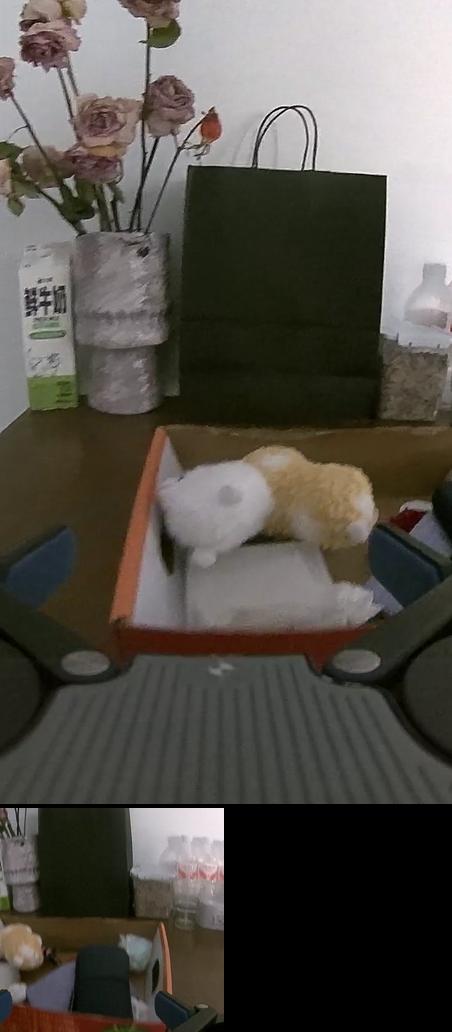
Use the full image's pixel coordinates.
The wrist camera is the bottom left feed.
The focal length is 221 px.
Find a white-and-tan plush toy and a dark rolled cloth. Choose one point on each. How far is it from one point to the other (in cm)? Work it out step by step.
White-and-tan plush toy: pixel (6, 947), depth ≈ 32.1 cm
Dark rolled cloth: pixel (101, 981), depth ≈ 26.4 cm
Offset in the image plane ≈ 14.4 cm
Depth offset = 32.1 − 26.4 = 5.7 cm
Total distance = √(offset in the image plane² + depth offset²) = √(14.4² + 5.7²) = 15.5 cm
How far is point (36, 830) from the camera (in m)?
0.665
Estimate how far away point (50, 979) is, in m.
0.308
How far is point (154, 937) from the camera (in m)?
0.377
